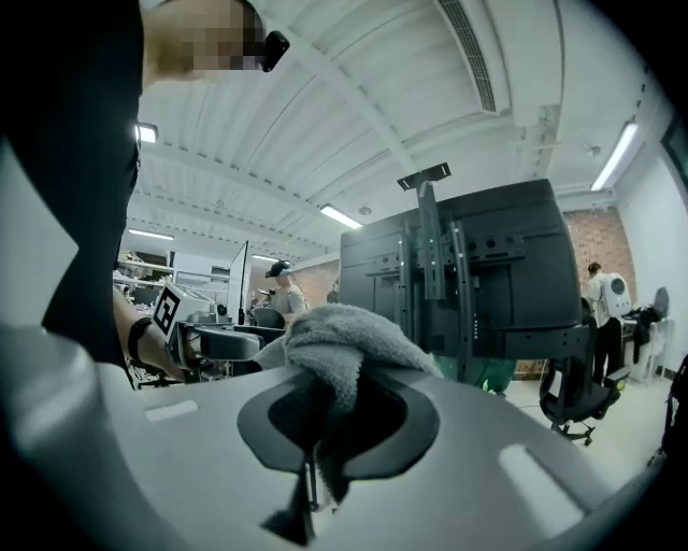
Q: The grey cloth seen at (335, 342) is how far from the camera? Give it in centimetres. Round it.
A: 9 cm
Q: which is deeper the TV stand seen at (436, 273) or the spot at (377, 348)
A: the TV stand seen at (436, 273)
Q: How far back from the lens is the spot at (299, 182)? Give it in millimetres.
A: 2145 mm
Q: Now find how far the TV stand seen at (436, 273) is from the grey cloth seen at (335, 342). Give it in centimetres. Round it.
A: 59 cm
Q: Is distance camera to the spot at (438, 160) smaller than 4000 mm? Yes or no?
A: yes
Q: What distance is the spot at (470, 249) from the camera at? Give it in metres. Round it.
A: 0.49 m
